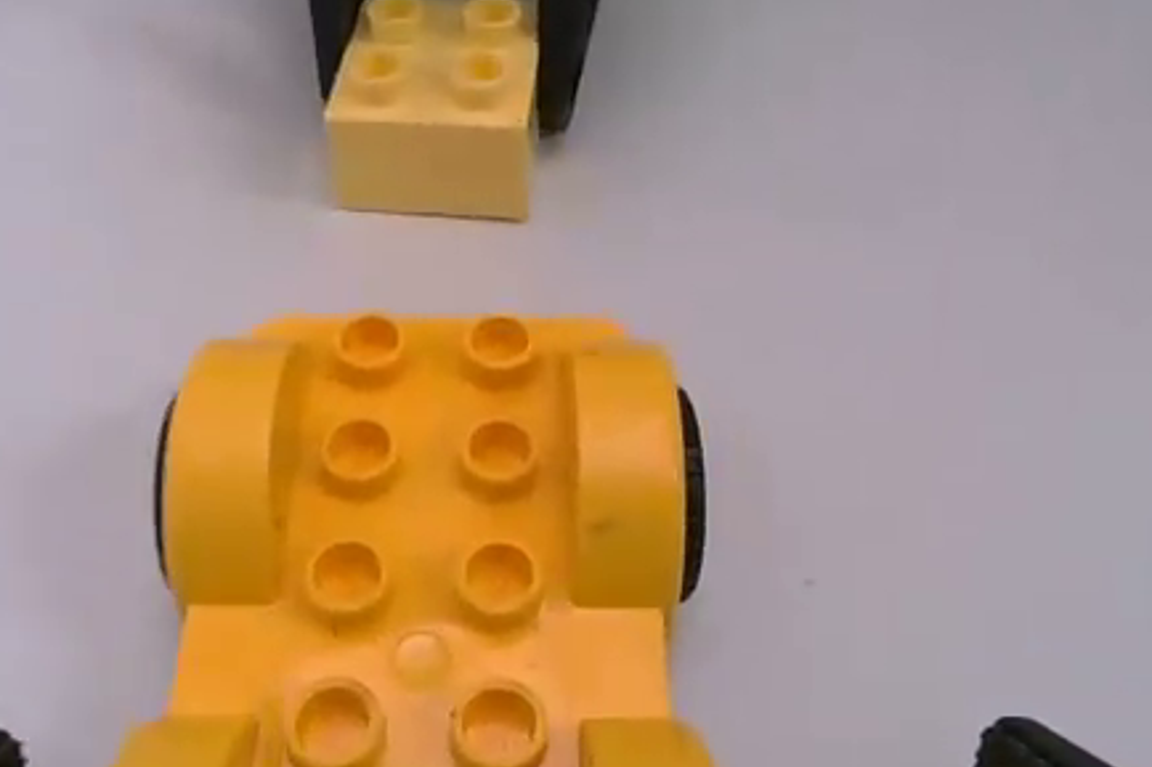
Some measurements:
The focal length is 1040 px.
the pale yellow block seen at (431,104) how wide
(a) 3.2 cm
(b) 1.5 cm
a
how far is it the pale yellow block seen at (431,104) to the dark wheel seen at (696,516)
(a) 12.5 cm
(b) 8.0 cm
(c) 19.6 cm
b
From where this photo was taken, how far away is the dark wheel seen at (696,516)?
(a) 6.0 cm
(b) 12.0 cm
b
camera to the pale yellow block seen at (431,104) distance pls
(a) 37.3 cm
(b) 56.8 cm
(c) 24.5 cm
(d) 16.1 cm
d
